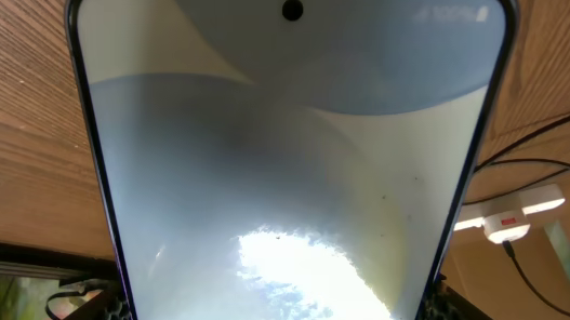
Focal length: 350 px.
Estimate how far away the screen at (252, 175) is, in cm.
7.6
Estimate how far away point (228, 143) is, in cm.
7.4
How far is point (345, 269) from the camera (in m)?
0.088
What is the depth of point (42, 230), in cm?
35.2
